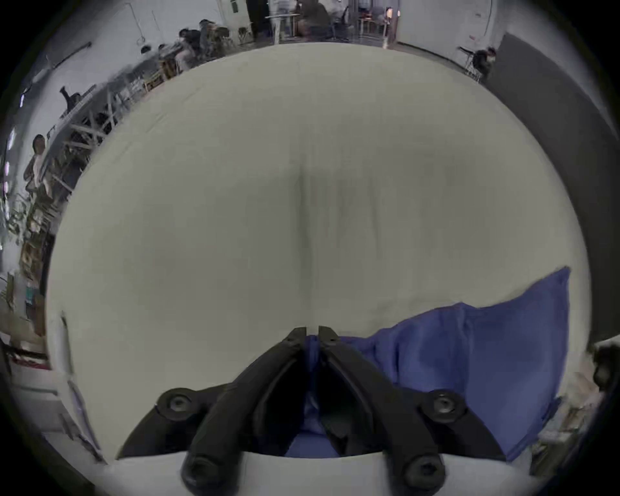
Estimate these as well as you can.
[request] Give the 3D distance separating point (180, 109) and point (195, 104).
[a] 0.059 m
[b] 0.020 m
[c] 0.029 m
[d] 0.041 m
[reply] d
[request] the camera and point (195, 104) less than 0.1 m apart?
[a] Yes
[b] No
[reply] b
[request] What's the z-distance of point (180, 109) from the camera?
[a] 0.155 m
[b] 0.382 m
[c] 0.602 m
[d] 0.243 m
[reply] d
